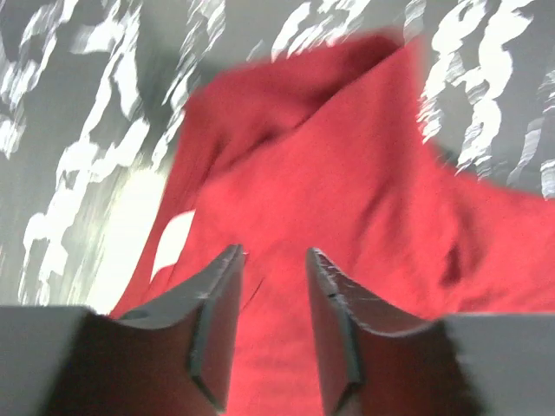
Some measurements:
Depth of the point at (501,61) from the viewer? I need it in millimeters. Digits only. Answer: 260
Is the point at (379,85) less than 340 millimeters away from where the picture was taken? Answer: yes
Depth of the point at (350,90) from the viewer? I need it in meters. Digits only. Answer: 0.214
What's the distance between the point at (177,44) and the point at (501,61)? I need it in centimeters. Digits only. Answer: 24.3
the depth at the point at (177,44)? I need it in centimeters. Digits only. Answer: 21.5
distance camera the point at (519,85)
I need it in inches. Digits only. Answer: 10.5
